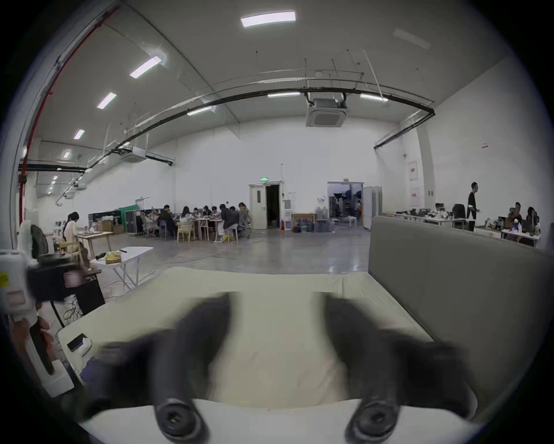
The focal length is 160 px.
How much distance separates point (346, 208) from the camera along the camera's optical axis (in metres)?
7.148

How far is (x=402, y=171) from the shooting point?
237.80 inches

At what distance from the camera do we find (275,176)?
273.98 inches

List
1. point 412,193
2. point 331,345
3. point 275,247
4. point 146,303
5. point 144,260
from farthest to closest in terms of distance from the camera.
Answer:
point 412,193 > point 275,247 > point 144,260 > point 146,303 > point 331,345

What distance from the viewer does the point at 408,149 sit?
5.512 metres

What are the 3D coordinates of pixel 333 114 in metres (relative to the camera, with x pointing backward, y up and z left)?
(-3.251, 2.578, -1.373)

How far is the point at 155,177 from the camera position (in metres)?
7.651

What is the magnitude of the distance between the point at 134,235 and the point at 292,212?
790.2 cm

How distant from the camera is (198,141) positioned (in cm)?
722.1

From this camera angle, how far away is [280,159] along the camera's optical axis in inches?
269.92

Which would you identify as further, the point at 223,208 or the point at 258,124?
the point at 258,124

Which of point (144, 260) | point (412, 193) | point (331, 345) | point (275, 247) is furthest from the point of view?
point (412, 193)

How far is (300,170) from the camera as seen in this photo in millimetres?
6801

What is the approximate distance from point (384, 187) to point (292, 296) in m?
7.397

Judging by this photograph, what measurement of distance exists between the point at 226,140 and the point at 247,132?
3.606ft

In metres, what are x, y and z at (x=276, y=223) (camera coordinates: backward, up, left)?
(-7.689, -0.049, 0.015)

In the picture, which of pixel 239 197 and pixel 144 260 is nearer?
pixel 144 260

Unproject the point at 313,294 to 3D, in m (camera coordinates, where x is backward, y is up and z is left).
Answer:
(-1.026, -0.486, -0.250)

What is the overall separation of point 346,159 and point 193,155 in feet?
24.412

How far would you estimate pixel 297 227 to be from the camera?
646.0cm

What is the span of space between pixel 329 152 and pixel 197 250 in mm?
6359

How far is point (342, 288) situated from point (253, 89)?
20.141 ft
